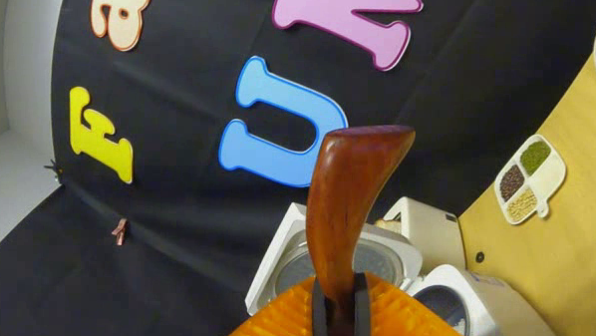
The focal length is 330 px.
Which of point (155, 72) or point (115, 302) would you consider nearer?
point (155, 72)

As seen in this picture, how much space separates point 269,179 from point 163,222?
382 mm

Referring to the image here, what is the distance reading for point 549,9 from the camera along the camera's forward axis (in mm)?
419

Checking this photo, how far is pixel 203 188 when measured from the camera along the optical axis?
861mm

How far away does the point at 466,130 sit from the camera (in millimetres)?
635

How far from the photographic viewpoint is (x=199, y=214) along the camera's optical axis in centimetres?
87.9

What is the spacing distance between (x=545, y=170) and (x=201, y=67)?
77.4 cm

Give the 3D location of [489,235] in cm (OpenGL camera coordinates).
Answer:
(37.6, -16.6, -54.5)

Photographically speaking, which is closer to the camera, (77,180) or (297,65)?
(297,65)

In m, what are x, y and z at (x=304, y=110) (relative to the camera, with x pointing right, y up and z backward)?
(0.014, 0.147, -0.710)

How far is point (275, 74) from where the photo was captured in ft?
2.228

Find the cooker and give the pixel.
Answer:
(465, 305)

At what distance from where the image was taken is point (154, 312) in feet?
3.213

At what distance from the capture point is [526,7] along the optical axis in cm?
43.8

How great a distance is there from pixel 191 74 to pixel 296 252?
0.553m

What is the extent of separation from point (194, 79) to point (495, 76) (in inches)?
27.42

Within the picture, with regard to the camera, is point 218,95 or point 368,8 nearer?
point 368,8

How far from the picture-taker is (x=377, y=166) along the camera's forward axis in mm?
99
